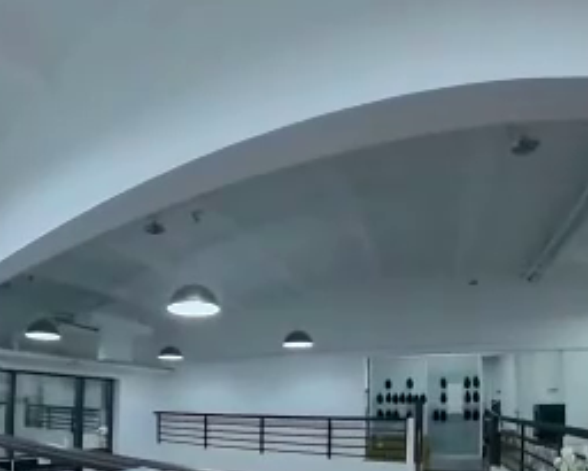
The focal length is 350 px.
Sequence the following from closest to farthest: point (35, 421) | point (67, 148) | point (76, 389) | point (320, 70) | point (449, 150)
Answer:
point (320, 70) < point (67, 148) < point (449, 150) < point (35, 421) < point (76, 389)

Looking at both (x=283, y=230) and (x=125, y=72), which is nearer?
(x=125, y=72)

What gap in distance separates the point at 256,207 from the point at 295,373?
314.2cm

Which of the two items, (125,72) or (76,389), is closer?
(125,72)

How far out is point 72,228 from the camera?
1.620 meters

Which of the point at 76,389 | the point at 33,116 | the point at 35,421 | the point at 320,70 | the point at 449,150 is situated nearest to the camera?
the point at 320,70

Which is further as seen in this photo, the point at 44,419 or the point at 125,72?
the point at 44,419

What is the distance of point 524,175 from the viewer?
3.485m

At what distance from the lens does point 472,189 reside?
12.324 ft

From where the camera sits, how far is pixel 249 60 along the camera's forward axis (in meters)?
1.469

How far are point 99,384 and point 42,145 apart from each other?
4714 millimetres

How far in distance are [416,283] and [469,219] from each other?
174.5 cm

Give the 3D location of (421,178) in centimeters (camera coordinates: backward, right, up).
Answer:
(-364.4, 125.6, 60.4)

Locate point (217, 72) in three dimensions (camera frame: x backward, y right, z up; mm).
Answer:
(-1520, -299, 708)

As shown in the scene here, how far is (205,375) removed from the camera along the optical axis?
5.994 meters

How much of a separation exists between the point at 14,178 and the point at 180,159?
163.3 centimetres

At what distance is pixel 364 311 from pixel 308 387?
157.3cm

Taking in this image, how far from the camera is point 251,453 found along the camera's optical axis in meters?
5.141

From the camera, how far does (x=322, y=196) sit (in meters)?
3.886

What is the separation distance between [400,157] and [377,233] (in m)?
1.359

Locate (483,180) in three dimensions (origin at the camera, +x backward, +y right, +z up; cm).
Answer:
(-360.7, 189.7, 63.8)

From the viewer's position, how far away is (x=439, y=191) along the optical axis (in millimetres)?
3826

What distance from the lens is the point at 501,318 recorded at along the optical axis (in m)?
5.175
